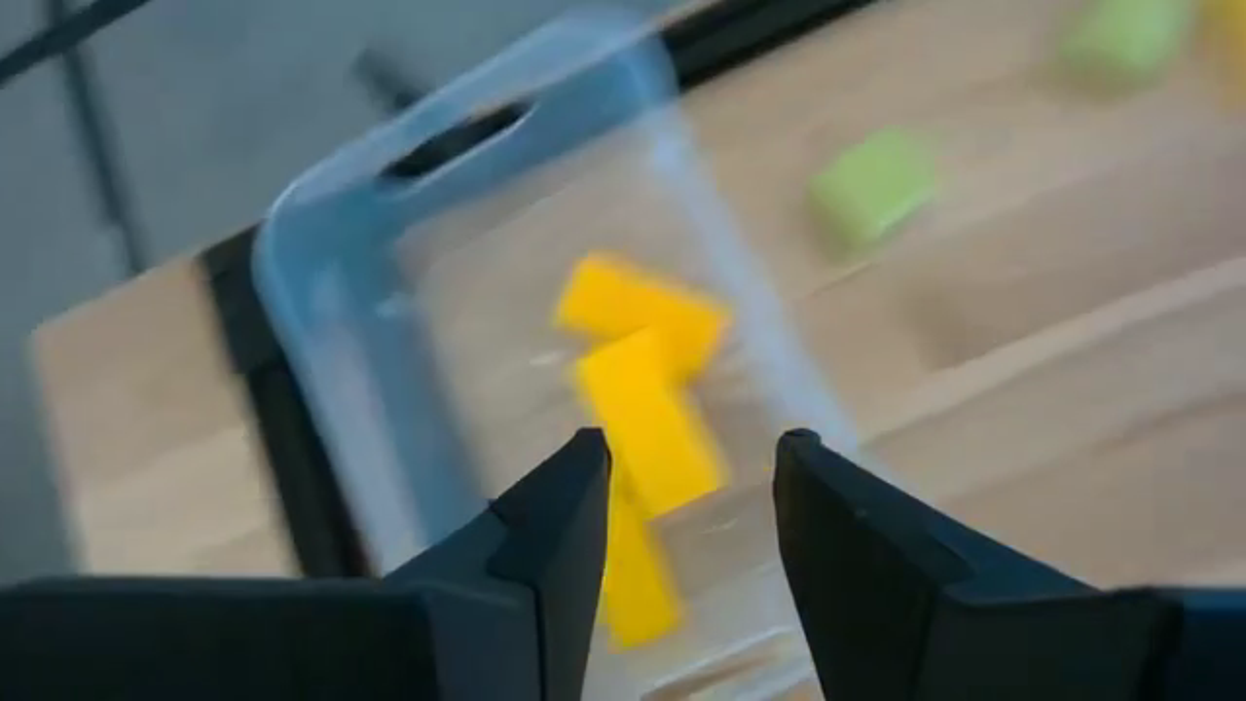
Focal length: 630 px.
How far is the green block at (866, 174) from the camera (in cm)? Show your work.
True span ≈ 3.1 cm
Edges: (847, 150), (902, 218)
Apparent span = √((902 - 847)² + (218 - 150)²) = 87 px
Depth = focal length × true span / apparent span = 630 × 3.1 / 87 = 22.4 cm
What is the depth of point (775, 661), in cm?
23.0
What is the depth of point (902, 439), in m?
0.231
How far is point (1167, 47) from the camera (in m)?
0.221
